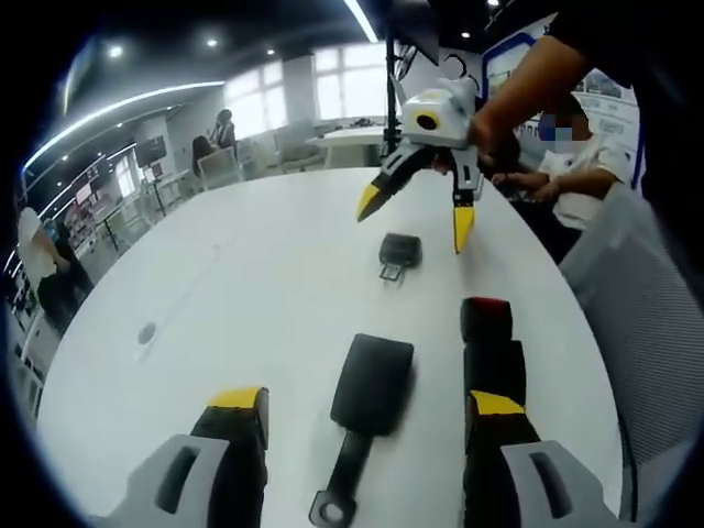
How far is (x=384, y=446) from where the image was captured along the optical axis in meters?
0.145

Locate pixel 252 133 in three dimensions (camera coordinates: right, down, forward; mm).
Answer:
(-2226, -3039, 3674)

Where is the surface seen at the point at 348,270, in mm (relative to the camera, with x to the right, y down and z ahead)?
(-18, -17, 305)

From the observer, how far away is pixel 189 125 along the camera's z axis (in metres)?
3.237

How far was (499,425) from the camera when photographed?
0.227 feet

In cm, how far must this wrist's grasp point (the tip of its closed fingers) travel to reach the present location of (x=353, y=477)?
8.1

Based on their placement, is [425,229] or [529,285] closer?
[529,285]

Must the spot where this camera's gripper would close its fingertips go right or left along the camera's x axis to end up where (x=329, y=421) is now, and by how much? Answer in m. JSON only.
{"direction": "left", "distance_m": 0.029}

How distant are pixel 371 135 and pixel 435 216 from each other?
187.8 centimetres

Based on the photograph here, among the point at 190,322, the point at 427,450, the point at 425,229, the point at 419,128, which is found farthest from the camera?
the point at 425,229

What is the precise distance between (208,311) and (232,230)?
0.251 meters

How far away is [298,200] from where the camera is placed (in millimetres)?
530

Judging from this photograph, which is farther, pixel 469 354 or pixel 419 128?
pixel 419 128

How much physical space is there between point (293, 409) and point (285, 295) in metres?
0.145

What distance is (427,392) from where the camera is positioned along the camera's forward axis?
0.176 m

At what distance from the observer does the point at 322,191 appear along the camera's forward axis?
1.847 ft

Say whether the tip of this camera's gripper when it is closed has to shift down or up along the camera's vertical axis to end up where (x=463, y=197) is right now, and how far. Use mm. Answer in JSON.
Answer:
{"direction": "up", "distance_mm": 152}

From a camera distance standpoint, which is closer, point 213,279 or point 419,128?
point 419,128

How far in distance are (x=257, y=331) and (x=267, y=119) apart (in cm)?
493.8

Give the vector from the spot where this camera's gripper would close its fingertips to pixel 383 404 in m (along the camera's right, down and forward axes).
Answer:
(0.012, 0.027, 0.034)

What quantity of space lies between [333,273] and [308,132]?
162.49 inches

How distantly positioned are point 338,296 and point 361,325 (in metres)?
0.051

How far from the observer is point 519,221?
402 mm

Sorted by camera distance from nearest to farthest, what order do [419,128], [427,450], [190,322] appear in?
1. [427,450]
2. [419,128]
3. [190,322]

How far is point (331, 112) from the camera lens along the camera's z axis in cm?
347.0

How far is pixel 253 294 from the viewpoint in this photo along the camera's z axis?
28.3 cm

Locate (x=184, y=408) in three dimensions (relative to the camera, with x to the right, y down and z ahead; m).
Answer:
(-0.180, 0.127, 0.160)
